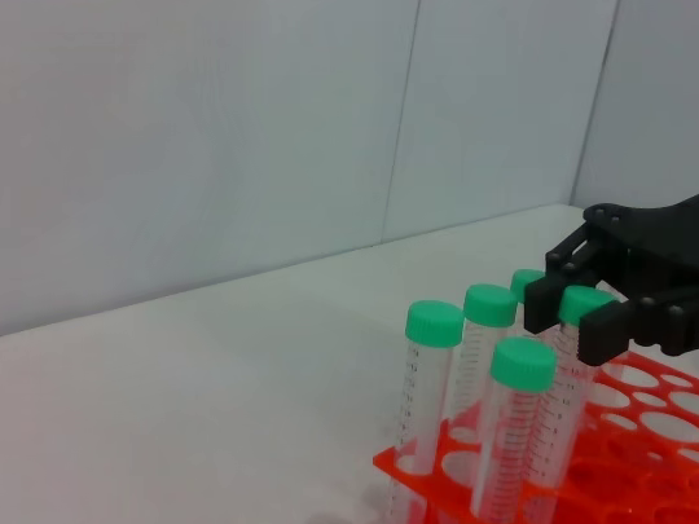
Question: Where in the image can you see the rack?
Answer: <676, 456>

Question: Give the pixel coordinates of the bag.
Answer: No bag in this image.

